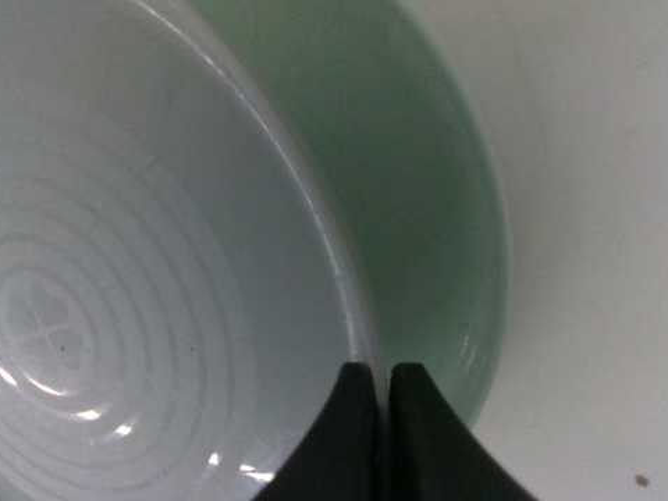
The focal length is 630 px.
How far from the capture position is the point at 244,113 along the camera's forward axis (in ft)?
0.43

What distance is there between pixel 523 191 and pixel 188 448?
111 mm

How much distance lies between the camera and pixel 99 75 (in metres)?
0.14

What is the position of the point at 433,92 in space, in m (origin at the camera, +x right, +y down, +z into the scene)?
(0.026, -0.042, 0.167)

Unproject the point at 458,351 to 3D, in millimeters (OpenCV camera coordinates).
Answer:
(37, 30, 187)

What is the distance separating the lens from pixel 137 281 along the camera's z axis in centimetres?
15.2

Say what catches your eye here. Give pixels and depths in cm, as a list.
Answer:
- whitish bowl (82,279): 15.6 cm
- pale mint green bowl (416,209): 17.7 cm

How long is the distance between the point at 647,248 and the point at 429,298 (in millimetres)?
59

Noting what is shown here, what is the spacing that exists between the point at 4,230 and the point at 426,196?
0.11 metres

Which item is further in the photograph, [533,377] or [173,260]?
[533,377]

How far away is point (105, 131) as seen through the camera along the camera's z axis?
140 millimetres

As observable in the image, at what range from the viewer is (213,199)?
0.456 ft

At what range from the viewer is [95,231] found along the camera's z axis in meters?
0.15

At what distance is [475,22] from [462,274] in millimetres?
68

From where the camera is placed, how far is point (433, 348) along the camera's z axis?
0.618ft

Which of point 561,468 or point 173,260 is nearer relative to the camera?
point 173,260

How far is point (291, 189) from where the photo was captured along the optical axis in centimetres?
13.7

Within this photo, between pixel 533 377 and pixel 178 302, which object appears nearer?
pixel 178 302
